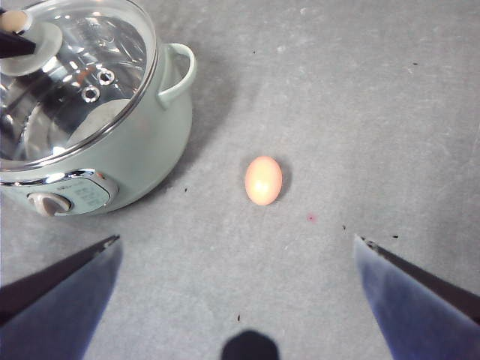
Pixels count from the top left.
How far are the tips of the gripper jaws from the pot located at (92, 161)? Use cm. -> 24.1 cm in a straight line.
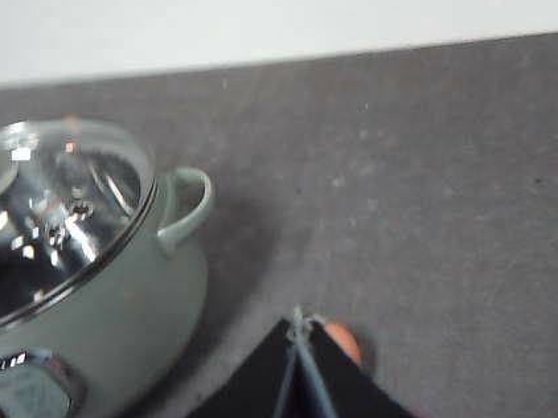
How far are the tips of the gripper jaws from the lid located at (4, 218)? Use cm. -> 43.1 cm in a straight line.
